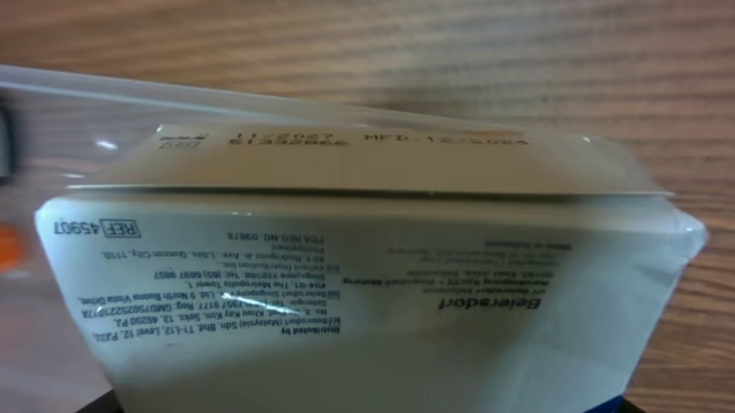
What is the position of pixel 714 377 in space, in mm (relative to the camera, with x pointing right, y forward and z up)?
(166, 210, -82)

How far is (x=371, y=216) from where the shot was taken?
5.3cm

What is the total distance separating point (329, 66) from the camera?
20.3 centimetres

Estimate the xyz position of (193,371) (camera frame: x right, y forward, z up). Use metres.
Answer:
(-0.026, 0.064, -0.024)

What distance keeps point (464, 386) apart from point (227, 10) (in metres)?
0.20

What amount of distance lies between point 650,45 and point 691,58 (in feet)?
0.06

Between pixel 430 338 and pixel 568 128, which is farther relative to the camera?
pixel 568 128

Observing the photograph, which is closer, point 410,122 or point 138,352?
point 138,352

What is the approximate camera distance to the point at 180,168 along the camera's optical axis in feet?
0.19

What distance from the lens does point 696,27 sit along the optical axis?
183 millimetres

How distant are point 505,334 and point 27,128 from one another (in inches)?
10.54

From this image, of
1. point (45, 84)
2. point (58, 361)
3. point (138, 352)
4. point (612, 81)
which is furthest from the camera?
point (58, 361)

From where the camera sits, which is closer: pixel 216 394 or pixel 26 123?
pixel 216 394

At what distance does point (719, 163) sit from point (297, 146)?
20.3cm

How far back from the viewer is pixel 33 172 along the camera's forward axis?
23.3 cm

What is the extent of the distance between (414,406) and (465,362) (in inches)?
0.47

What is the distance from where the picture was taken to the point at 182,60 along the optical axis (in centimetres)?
21.1

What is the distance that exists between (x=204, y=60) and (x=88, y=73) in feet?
0.21

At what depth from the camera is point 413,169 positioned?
63 mm

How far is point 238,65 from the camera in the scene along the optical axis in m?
0.21

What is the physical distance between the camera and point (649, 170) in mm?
195

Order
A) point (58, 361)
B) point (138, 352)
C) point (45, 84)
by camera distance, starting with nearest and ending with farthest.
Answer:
point (138, 352), point (45, 84), point (58, 361)

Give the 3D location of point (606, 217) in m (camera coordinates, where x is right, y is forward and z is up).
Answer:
(0.030, 0.056, -0.001)
